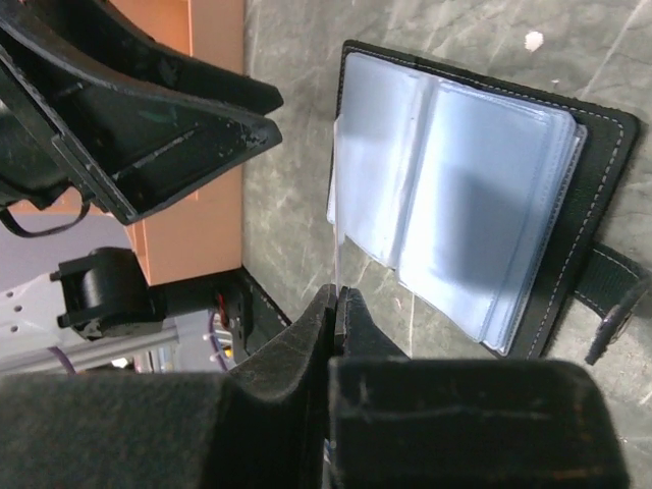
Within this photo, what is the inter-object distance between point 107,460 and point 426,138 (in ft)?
0.58

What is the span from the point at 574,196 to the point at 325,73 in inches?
6.91

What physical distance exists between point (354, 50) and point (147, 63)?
119mm

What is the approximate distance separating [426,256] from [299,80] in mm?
164

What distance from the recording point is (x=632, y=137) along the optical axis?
0.399 feet

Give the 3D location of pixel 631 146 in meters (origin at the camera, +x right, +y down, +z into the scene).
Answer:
(0.090, -0.029, 0.123)

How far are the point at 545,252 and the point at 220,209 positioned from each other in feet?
1.07

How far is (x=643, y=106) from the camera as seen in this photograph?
0.12 metres

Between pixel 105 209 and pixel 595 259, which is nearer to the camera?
pixel 595 259

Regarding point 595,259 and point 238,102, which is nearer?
point 595,259

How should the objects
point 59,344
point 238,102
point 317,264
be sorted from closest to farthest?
point 238,102, point 317,264, point 59,344

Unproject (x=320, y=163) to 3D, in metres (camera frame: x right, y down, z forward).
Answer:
(-0.003, -0.053, 0.289)

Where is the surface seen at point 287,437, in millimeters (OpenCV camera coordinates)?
(-4, 23, 53)

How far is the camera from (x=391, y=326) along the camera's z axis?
0.25 m

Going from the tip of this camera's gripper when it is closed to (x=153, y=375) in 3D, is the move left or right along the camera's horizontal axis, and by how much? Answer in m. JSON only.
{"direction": "left", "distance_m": 0.019}

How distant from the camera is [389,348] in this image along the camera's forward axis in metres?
0.09

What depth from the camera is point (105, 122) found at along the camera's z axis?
0.668 ft

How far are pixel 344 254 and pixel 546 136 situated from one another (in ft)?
0.52

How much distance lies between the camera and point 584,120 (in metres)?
0.13

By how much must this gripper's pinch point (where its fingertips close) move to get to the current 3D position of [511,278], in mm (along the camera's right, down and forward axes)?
(64, -5, 12)

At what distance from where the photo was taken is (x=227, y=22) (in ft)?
1.17

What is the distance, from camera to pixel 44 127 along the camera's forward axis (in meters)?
0.20

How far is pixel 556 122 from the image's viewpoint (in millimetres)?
135

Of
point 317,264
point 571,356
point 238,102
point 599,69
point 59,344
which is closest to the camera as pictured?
point 599,69

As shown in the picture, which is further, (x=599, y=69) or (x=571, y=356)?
(x=571, y=356)

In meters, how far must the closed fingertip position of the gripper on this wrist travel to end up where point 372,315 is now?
0.12

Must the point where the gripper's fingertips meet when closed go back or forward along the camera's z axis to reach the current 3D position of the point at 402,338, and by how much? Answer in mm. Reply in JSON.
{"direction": "forward", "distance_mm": 91}
